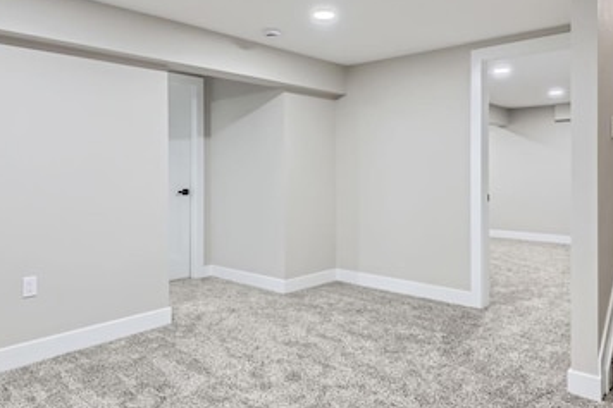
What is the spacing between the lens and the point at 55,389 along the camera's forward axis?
2.78 meters

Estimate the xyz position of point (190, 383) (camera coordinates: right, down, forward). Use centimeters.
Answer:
(-62, 96, 281)

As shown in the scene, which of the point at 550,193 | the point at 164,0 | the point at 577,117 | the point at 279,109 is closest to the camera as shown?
the point at 577,117

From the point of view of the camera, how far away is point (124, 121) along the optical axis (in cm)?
357

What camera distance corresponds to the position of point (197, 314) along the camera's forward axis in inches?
161

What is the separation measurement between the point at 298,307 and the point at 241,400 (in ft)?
5.54

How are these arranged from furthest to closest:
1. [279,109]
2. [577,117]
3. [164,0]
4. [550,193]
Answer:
[550,193] > [279,109] > [164,0] > [577,117]

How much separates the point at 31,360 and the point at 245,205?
2.36 m

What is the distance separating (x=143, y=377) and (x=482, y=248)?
9.03ft

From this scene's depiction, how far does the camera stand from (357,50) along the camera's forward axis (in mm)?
4353

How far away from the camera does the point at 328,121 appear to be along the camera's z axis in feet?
16.7

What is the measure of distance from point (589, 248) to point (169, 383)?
7.58 feet

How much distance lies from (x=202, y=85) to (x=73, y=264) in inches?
102

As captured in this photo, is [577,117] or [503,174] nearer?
[577,117]

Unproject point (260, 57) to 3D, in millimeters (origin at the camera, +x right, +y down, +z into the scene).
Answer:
(-375, -1239, 4191)

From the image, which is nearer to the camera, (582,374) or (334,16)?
(582,374)

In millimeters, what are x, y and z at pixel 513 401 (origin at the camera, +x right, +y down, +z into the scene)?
(1036, 979, 2487)

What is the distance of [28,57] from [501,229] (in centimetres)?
744

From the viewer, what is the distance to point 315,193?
5.00 meters

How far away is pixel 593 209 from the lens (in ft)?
7.95

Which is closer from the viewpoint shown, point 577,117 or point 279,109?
point 577,117

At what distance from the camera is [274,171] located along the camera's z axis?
4.77m

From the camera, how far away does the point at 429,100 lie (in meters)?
4.40
